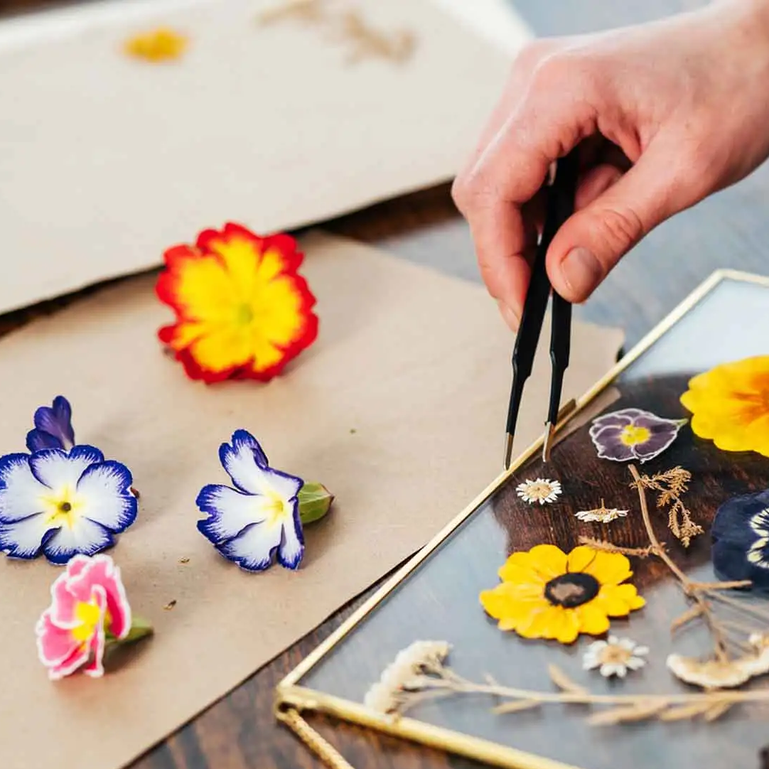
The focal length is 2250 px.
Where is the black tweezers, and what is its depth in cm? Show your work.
Position in the image: (539, 311)
Opposite edges: (507, 464), (568, 155)
Apparent size = sqrt((568 - 507)^2 + (464 - 155)^2) = 315 px
Physical size: about 8.6 cm
Depth = focal length * physical size / apparent size = 2250 * 8.6 / 315 = 61.4 cm
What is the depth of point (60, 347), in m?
0.67
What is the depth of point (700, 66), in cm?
65.8
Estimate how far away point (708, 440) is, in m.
0.59
